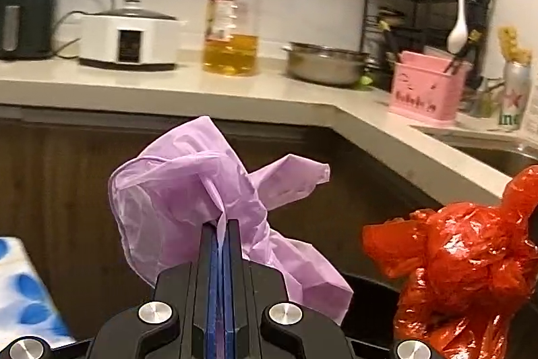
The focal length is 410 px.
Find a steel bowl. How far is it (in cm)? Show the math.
Pixel: (325, 66)
Edge pixels: (287, 60), (363, 71)
Size in the image = sqrt((363 - 287)^2 + (71 - 60)^2) = 77 px
Physical size ≈ 23.3 cm
Depth = focal length * physical size / size in the image = 410 * 23.3 / 77 = 124.1 cm
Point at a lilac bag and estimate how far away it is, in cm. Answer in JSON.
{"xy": [190, 179], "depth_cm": 11.6}
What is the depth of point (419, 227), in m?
0.161
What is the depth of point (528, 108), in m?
0.787
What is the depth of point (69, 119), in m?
0.778
